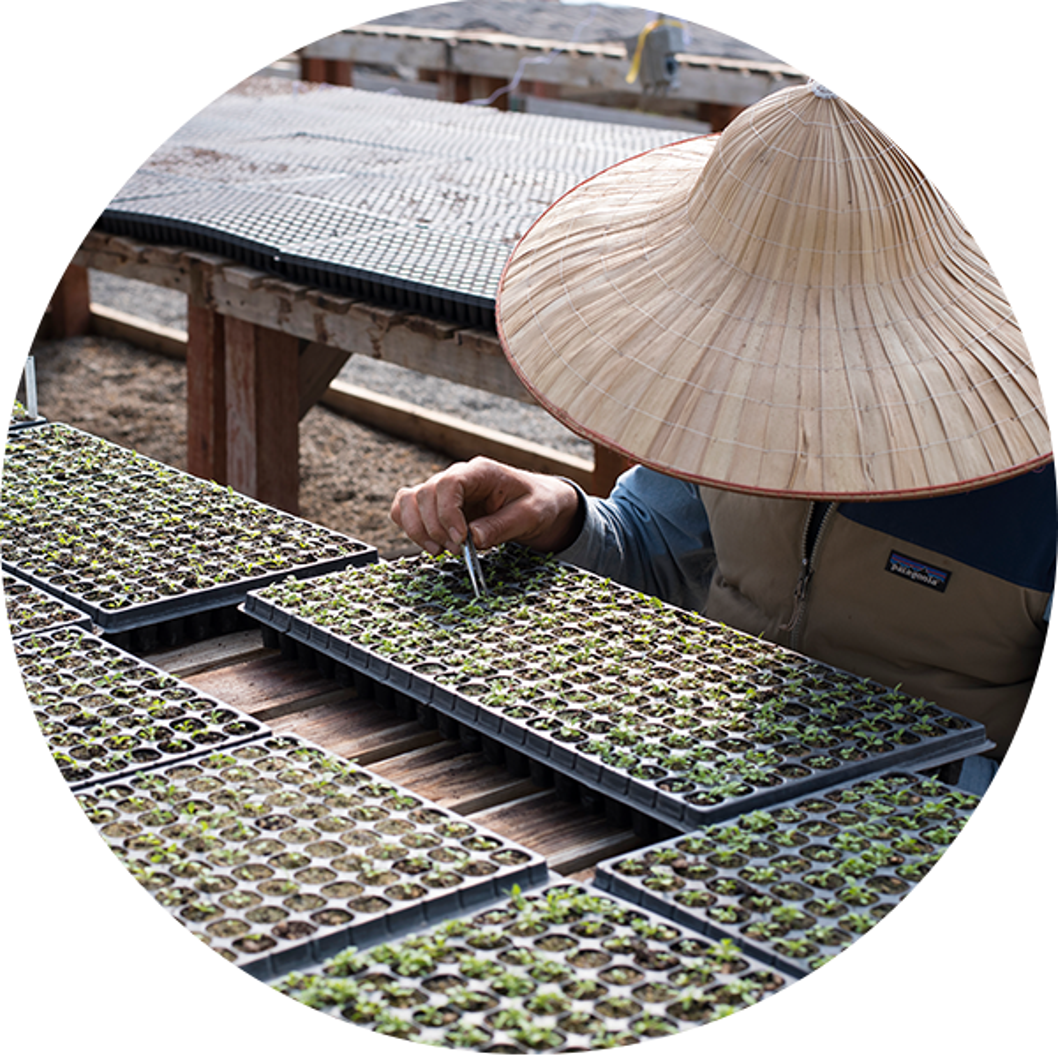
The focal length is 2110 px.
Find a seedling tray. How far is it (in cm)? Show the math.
Pixel: (610, 685)
Edges: (251, 595), (981, 748)
Apparent span = sqrt((981 - 251)^2 + (748 - 595)^2) = 746 px
Actual span ≈ 50.0 cm
Distance from the camera = focal length * actual span / apparent span = 2110 * 50.0 / 746 = 141.4 cm
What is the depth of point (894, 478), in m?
1.331
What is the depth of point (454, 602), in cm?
152.2
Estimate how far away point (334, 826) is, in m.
1.269
